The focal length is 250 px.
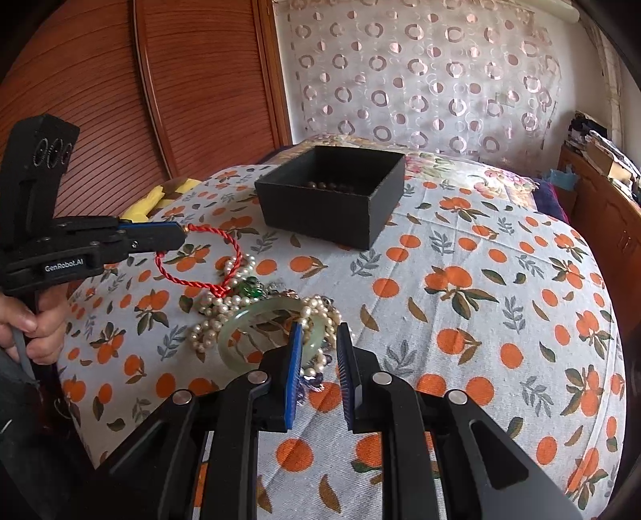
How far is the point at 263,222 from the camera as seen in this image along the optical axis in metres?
0.286

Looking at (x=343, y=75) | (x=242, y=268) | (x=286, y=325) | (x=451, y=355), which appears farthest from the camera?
(x=343, y=75)

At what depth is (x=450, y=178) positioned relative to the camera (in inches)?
36.72

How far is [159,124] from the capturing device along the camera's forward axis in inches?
25.57

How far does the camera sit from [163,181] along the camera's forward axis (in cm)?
79.8

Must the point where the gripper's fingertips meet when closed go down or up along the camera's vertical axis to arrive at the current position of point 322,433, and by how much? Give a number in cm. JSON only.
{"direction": "down", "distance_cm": 5.8}

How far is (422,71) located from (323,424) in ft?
7.072

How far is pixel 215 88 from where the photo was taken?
0.806m

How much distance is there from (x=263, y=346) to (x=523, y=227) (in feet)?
1.048

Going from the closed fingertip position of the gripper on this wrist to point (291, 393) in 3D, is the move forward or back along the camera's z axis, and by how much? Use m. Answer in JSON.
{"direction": "back", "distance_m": 0.054}

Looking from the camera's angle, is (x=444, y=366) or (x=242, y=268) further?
(x=242, y=268)

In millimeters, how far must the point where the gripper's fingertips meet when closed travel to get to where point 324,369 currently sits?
35

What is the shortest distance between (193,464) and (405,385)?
0.236 feet

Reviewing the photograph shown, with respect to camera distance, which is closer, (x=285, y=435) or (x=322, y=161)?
(x=285, y=435)

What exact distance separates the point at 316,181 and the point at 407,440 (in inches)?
12.93

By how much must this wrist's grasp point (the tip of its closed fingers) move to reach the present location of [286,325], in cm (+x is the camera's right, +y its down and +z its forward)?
(-2.6, 0.4, 5.0)

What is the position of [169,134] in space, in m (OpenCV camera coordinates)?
(-0.577, -0.522, 0.711)

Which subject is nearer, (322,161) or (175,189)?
(322,161)

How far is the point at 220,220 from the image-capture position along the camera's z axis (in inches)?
12.08

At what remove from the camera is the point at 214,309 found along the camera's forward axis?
188mm

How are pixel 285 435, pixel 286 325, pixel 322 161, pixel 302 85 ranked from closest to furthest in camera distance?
1. pixel 285 435
2. pixel 286 325
3. pixel 322 161
4. pixel 302 85

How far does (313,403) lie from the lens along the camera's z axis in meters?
0.134

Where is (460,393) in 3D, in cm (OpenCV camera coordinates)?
(4.7, 4.1, 6.5)

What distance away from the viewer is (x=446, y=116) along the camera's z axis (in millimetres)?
1481

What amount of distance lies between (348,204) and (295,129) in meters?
2.377

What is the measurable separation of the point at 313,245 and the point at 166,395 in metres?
0.190

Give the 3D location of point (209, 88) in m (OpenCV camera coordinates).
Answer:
(-0.479, -0.794, 0.778)
